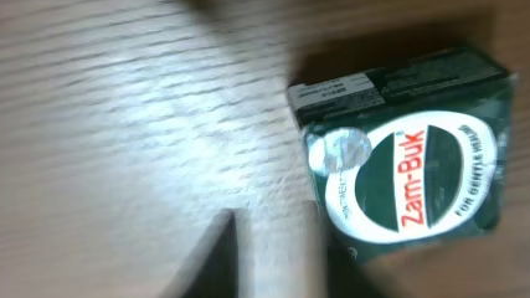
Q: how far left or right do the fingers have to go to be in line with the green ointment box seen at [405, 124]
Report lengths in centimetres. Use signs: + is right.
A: 3.9
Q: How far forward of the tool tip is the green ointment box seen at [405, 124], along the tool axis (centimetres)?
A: 2.5
